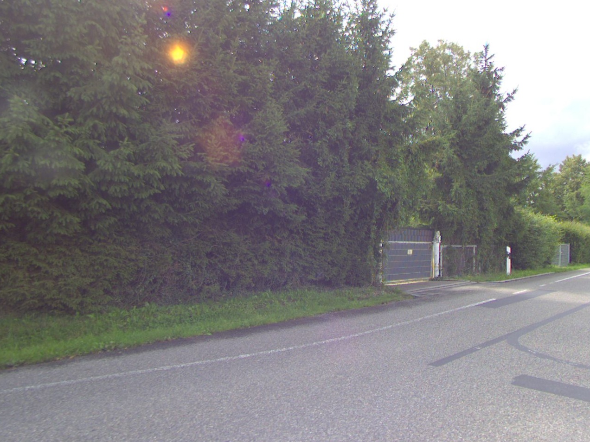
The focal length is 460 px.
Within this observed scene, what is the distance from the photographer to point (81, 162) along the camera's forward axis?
7.52 m

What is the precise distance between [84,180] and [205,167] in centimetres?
216

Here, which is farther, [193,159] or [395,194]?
[395,194]

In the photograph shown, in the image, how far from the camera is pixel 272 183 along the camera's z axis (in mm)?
9403

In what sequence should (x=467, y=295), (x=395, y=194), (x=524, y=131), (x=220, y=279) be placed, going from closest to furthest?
(x=220, y=279) < (x=467, y=295) < (x=395, y=194) < (x=524, y=131)

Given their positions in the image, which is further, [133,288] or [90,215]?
[133,288]

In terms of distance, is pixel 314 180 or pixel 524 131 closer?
pixel 314 180

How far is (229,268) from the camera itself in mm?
9989

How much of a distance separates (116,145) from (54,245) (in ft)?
6.42

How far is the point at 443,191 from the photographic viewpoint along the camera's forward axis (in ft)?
58.1

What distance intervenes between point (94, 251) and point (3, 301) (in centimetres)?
151

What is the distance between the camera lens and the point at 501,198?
18.7m

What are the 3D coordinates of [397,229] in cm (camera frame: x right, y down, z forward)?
(321, 24, 1426)

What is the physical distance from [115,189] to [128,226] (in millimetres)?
1088

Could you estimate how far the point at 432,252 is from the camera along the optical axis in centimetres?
1663

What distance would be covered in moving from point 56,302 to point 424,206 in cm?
1309

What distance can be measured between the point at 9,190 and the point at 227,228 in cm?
417

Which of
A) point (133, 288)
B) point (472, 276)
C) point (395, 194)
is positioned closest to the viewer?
point (133, 288)

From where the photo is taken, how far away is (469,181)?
17291mm

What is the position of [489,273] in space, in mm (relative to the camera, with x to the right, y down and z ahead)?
(7223, 1864, 16880)

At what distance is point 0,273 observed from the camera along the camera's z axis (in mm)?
7066

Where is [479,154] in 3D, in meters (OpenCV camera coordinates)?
(6.97, -2.40, 17.29)

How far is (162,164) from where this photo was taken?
7493 millimetres
